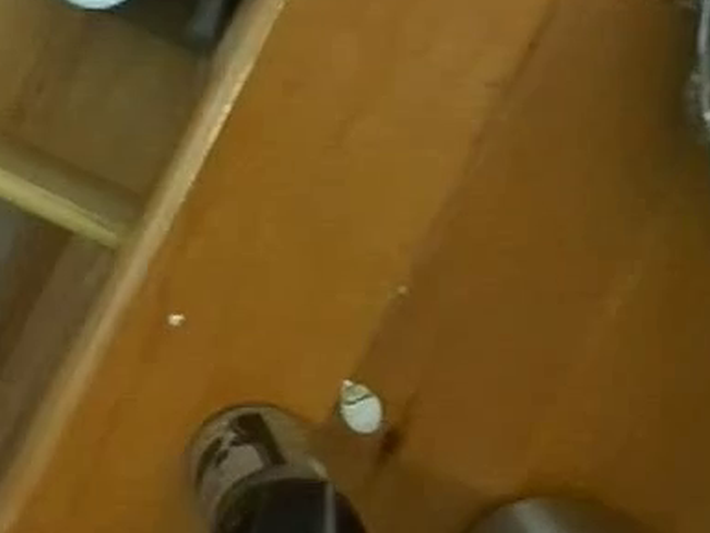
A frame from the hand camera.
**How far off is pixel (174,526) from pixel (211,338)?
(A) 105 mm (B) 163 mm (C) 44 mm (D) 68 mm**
D

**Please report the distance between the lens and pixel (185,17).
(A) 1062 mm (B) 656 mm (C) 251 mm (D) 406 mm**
B

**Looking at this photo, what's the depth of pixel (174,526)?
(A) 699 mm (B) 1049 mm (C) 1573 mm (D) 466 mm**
D

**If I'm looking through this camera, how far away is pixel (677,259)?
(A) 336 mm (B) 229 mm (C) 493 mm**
C

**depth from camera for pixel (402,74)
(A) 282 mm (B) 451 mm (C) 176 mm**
B

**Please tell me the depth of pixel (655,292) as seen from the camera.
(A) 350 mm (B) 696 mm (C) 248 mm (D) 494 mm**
D

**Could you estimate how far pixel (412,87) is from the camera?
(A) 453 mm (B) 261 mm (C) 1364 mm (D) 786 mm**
A

